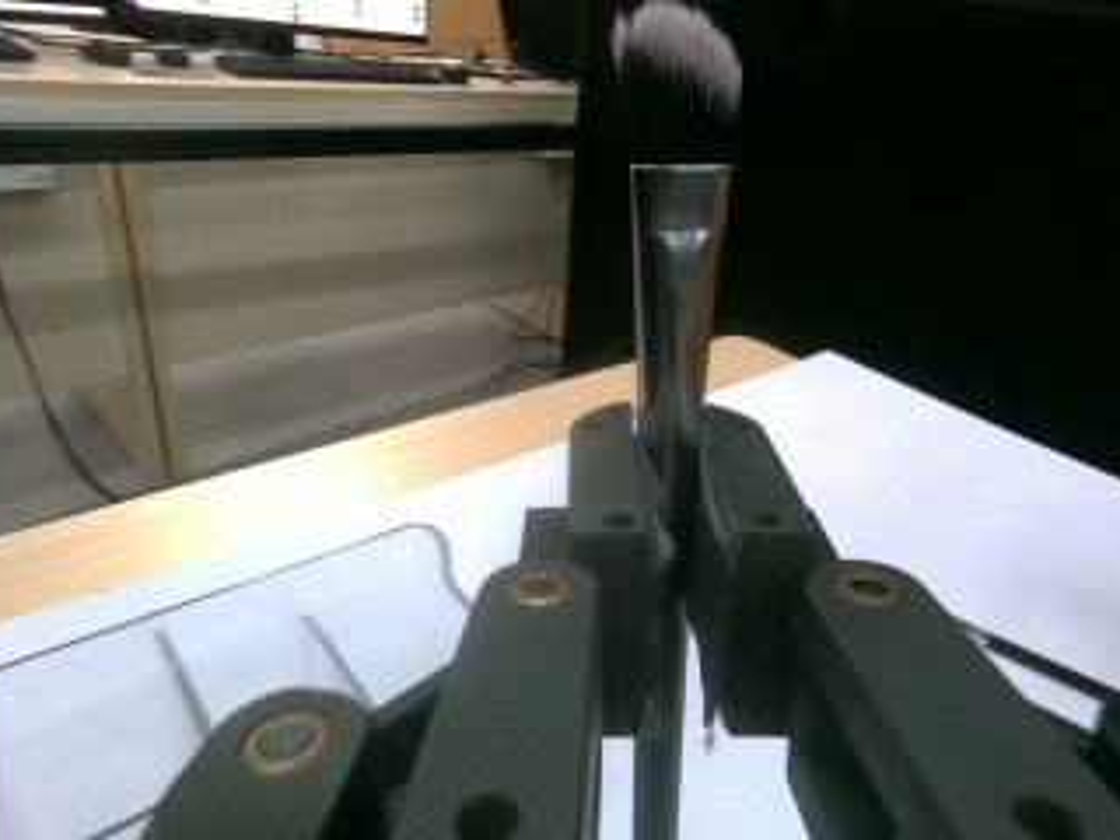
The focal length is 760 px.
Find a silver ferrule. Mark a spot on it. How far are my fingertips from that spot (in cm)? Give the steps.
Where the fingertips would meet: pixel (654, 470), depth: about 11.4 cm
Silver ferrule: pixel (677, 190), depth: about 8.3 cm
Forward = object depth - fingertip depth = 8.3 - 11.4 = -3.1 cm
Right of the fingertips: about 0.0 cm
Down from the fingertips: about -3.2 cm
Distance = sqrt(forward^2 + right^2 + down^2) = sqrt((-3.1)^2 + 0.0^2 + (-3.2)^2) = 4.5 cm
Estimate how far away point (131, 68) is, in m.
1.294
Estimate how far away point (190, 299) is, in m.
1.395
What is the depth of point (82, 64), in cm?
125.0
